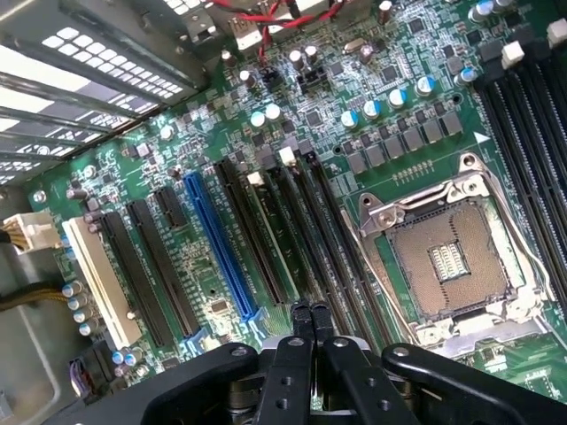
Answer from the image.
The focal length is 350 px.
the spot at pixel column 549, row 329 distance from viewpoint: 7.2 inches.
camera-to-spot at pixel column 75, row 119 distance: 7.0 inches.
the spot at pixel column 462, row 251 to the spot at pixel column 66, row 359 dist: 9.8 inches.
